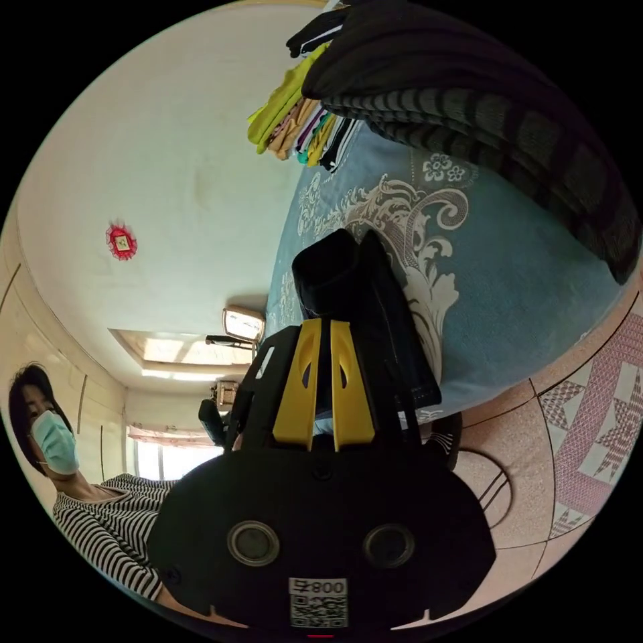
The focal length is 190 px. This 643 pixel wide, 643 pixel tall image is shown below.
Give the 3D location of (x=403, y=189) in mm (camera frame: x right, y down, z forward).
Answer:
(131, -233, 246)

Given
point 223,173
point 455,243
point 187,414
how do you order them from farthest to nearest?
point 187,414 > point 223,173 > point 455,243

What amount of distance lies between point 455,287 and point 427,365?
9.9 cm

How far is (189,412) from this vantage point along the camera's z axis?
3697 millimetres

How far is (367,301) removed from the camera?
12.51 inches

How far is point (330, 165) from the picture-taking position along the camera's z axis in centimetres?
49.5

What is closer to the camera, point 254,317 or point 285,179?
point 285,179

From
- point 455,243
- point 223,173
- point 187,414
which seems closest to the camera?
point 455,243

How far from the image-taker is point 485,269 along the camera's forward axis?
0.140m

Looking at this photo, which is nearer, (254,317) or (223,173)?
(223,173)

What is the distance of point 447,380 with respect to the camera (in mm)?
200

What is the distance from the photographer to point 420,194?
0.705 ft

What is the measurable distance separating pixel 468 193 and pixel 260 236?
142.2 cm

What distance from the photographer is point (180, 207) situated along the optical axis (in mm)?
895

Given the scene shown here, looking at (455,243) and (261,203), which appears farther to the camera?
(261,203)

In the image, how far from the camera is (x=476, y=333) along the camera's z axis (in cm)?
15.9

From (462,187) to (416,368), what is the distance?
232 millimetres

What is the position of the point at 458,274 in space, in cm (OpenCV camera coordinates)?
(14.7, -6.1, 17.2)

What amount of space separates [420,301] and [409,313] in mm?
23

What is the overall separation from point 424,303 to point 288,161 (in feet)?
4.038

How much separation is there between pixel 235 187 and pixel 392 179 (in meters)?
1.133

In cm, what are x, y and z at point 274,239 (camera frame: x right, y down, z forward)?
(-38.4, -69.7, 133.3)

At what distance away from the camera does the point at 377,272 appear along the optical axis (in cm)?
29.5
